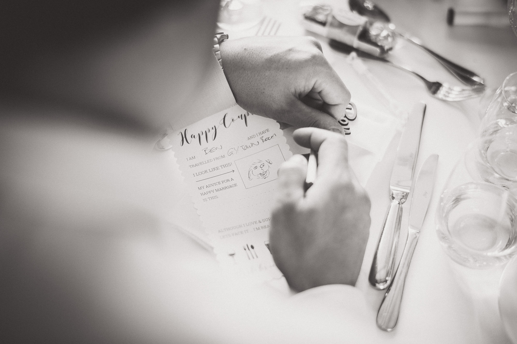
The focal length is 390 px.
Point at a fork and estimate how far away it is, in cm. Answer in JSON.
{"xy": [430, 86], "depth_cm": 49.6}
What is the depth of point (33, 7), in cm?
24.3
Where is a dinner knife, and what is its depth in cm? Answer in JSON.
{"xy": [398, 199], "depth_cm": 42.9}
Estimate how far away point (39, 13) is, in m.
0.24
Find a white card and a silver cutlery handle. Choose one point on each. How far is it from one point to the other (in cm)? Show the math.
White card: at (234, 184), depth ≈ 44.6 cm
Silver cutlery handle: at (396, 287), depth ≈ 38.7 cm
Gap in the image plane ≈ 19.1 cm
Depth gap = 44.6 − 38.7 = 5.9 cm
Straight-line distance = √(gap in the image plane² + depth gap²) = √(19.1² + 5.9²) = 20.0 cm
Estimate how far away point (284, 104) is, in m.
0.46
